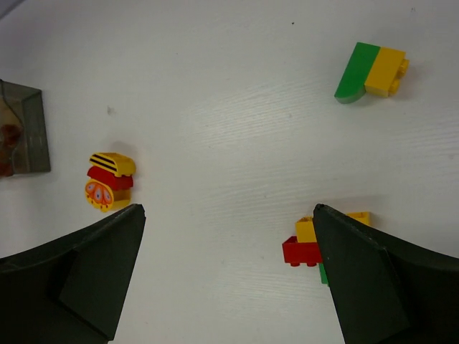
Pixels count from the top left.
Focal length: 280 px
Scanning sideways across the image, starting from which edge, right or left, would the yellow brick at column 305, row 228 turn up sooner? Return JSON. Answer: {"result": "right"}
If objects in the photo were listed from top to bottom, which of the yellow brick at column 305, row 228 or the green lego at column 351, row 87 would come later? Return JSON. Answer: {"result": "the yellow brick"}
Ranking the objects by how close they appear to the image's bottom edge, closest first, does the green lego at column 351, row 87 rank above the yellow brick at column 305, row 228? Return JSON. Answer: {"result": "no"}
